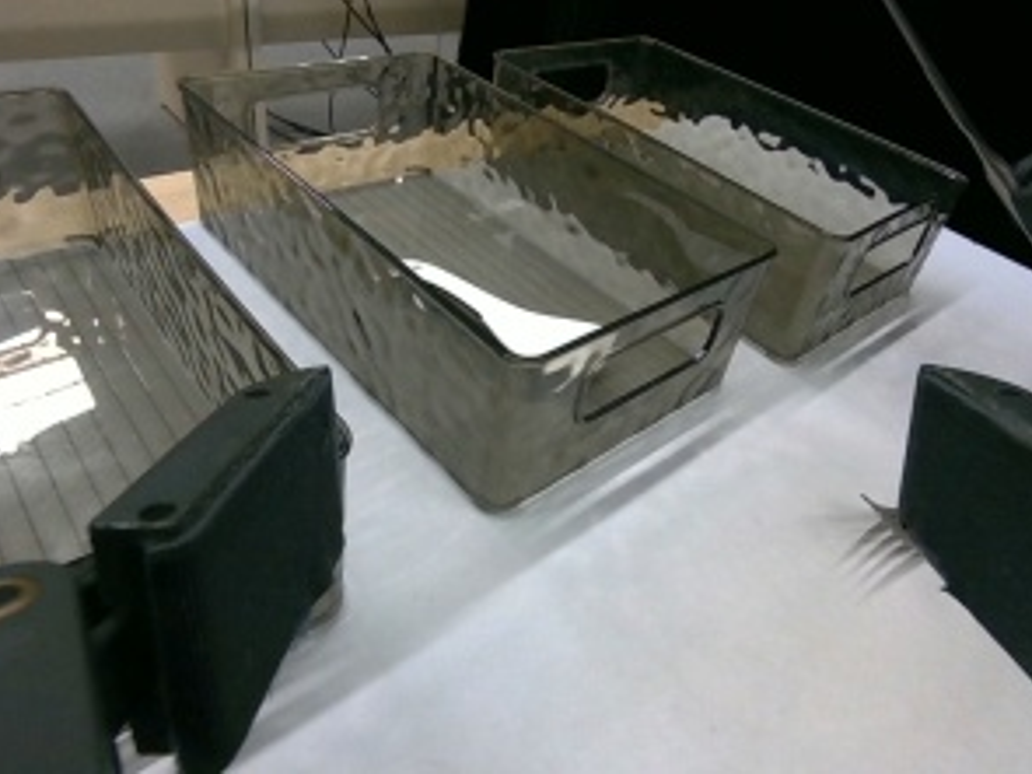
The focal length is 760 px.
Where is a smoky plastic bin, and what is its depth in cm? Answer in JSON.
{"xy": [519, 285], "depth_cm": 40.8}
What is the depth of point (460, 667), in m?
0.236
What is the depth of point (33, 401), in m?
0.288
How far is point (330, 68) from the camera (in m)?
0.417
